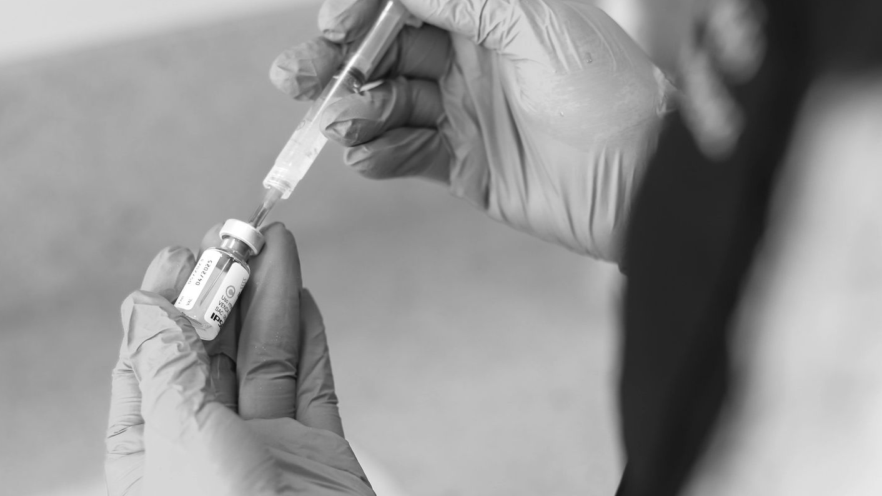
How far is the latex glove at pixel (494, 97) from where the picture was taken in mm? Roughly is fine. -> 529mm
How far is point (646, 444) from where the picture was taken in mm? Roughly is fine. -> 325mm
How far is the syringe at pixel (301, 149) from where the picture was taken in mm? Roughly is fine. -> 508mm
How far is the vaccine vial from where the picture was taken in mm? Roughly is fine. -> 472mm
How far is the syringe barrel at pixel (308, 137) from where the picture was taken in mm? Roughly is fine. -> 508mm
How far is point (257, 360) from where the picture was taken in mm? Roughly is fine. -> 469mm
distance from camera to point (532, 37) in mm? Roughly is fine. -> 497mm
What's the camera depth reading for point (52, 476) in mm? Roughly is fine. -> 652mm
